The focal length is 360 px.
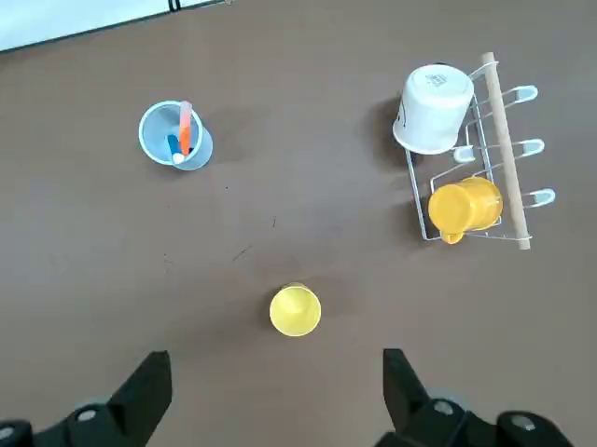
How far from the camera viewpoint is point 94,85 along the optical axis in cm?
60.0

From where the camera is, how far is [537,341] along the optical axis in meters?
0.63

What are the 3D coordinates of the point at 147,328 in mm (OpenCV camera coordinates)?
(-261, 177, 617)

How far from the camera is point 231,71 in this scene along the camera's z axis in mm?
602

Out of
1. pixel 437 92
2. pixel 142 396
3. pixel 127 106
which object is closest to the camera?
pixel 142 396

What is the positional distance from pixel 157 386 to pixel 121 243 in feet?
1.79

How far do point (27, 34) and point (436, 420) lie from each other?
0.78 m

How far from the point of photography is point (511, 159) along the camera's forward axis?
1.453 feet

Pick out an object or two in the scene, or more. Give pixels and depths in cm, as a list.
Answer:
- rack (510,158): 44.3 cm
- yellow cup (294,311): 60.9 cm
- pen cup (173,129): 56.6 cm

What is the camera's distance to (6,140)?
60.1 centimetres

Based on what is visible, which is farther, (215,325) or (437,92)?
(215,325)

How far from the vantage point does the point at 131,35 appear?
0.60 metres

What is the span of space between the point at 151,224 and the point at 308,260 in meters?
0.27

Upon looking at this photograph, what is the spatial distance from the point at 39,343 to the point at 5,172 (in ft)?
0.97

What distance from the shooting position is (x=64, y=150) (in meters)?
0.60

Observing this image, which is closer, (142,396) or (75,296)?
(142,396)

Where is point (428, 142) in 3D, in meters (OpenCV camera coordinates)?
(0.177, -0.114, 0.495)

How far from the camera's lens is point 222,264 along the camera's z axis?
61.5 centimetres
